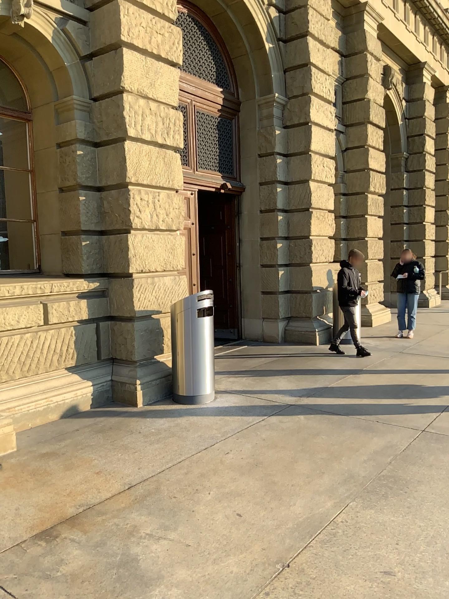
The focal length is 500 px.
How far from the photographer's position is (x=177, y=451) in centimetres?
420

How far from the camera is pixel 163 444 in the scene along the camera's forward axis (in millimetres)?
4371

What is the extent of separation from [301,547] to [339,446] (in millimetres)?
1511

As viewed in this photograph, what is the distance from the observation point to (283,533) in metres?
2.92

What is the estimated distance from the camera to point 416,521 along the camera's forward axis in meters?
3.03

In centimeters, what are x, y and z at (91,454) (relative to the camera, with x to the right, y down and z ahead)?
(-111, 135, 417)

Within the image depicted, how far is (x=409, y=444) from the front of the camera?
418cm

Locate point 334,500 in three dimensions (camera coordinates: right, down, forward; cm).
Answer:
(74, 138, 330)

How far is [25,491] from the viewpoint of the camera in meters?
3.54

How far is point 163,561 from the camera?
2686 millimetres

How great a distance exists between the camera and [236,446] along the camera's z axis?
4.27m

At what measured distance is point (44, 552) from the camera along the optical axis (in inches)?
111

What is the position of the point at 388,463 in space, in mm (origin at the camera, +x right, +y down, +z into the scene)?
(1275, 1318, 3844)

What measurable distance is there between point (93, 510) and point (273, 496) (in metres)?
1.20
